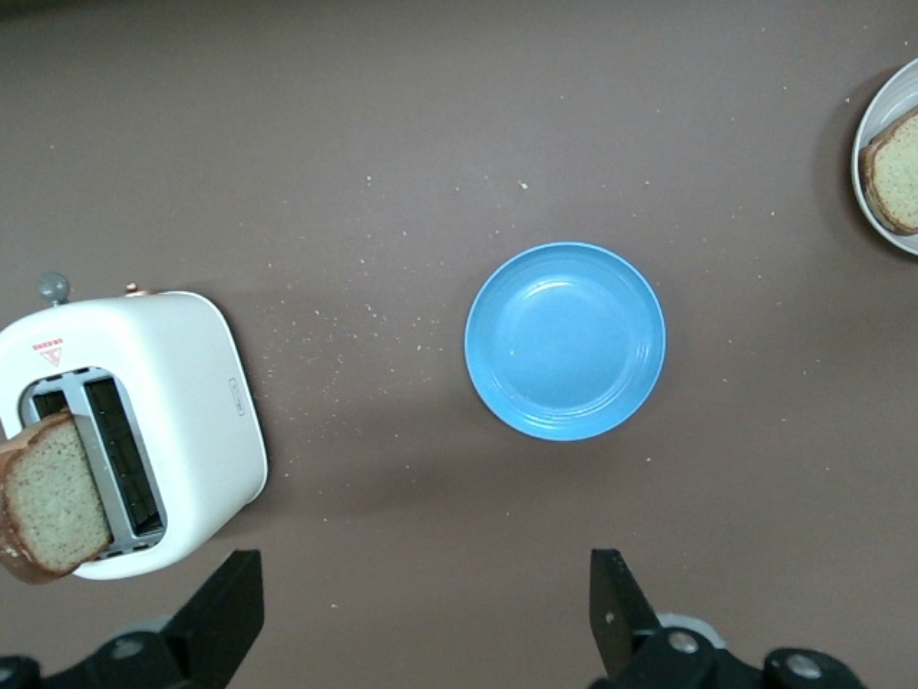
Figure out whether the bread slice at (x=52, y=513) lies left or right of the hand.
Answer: Left, no doubt.
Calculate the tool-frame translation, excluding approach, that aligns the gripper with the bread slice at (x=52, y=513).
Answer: Shift 281 mm left and 72 mm down.
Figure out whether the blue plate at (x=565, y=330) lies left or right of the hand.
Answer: Right, no doubt.
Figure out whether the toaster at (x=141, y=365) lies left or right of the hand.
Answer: Left, no doubt.
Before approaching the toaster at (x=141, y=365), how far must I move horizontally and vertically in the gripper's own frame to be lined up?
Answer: It's 236 mm left and 29 mm up in the gripper's frame.
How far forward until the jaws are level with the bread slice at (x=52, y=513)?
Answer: 219 mm more.
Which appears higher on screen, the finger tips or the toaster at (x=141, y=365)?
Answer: In the picture, the toaster at (x=141, y=365) appears higher than the finger tips.
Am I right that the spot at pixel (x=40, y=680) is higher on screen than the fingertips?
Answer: No.
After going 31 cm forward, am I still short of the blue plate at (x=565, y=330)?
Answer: yes
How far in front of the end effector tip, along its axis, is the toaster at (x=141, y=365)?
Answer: I'd say 260 mm.
